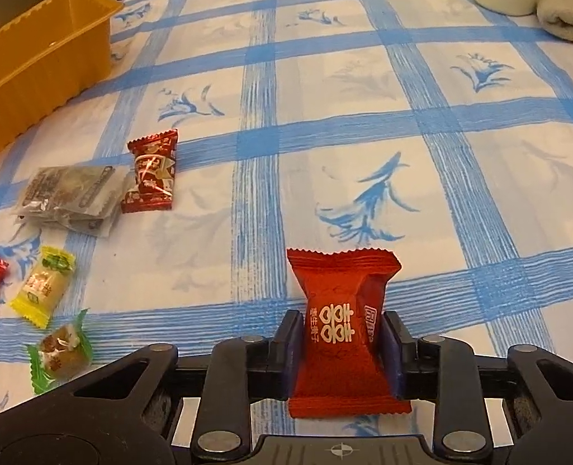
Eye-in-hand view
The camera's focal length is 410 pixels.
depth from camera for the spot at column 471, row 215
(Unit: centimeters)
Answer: about 19.7 centimeters
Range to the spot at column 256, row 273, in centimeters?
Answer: about 19.9 centimeters
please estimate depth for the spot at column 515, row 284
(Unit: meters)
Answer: about 0.170 meters
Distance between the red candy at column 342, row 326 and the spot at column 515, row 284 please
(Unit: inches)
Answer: about 3.8 inches
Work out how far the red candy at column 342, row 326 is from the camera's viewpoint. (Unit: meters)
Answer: about 0.127 meters
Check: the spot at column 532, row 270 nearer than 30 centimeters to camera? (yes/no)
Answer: yes
